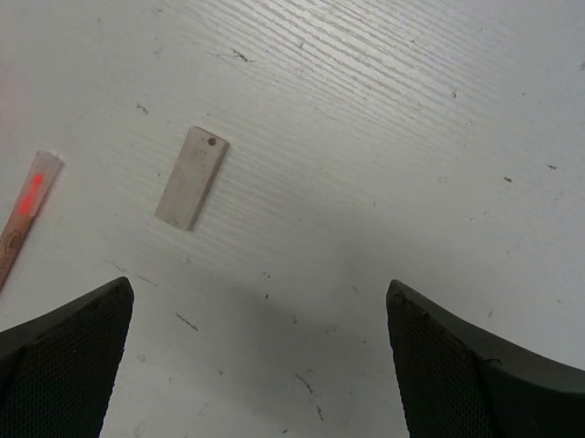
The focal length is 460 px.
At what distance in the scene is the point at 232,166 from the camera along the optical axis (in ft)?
0.822

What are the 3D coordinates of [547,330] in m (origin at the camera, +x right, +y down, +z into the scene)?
(0.140, 0.062, 0.251)

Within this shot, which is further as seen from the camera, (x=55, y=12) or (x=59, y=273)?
(x=59, y=273)

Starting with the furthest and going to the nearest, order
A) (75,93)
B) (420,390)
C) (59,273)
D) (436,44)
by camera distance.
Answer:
(59,273) → (75,93) → (436,44) → (420,390)

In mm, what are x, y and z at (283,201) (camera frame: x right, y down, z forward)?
(-5, -9, 252)

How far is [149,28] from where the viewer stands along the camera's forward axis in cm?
24.1

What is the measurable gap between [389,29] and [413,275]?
12.9 centimetres

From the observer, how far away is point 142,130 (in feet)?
0.826

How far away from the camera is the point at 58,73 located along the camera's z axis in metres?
0.250

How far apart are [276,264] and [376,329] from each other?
0.224 feet

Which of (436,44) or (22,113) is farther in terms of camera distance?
(22,113)

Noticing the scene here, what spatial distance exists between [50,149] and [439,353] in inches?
9.58

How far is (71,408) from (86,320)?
2.1 centimetres

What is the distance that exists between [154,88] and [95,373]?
0.567ft

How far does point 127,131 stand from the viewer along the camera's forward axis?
25.3cm

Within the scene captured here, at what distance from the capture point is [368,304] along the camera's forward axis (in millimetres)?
258

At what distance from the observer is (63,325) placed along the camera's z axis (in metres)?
0.100

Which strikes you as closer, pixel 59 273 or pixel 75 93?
pixel 75 93

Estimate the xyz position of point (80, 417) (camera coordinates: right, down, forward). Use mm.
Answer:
(-52, 49, 107)

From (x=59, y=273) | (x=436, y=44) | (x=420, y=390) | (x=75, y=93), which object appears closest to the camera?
(x=420, y=390)

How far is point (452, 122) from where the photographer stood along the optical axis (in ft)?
0.774

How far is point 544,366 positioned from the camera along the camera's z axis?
0.083 metres

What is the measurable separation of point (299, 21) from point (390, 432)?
0.239 meters
